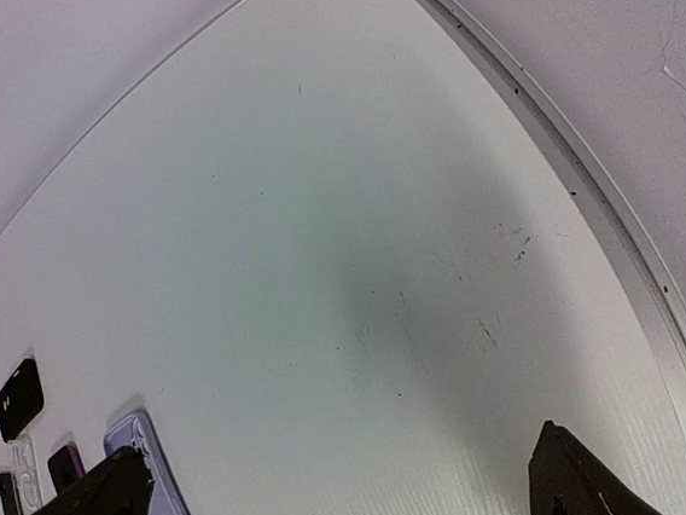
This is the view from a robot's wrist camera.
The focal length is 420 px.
<question>What's the range from the camera to point (57, 346)?</question>
<answer>about 420 millimetres</answer>
<question>What's the range from the camera to the lavender case at (169, 514)?</question>
<answer>about 303 millimetres</answer>
<question>Find the depth of point (318, 329).</question>
<answer>about 294 millimetres</answer>
<question>What's the as-the-crow-flies distance from point (57, 346) to the lavender case at (169, 514)?</question>
<answer>about 259 millimetres</answer>
<question>Does the camera see point (117, 308) from a shorter distance than point (135, 498)?</question>
<answer>no</answer>
<question>Estimate the camera's range to point (651, 372).</question>
<answer>about 200 millimetres</answer>
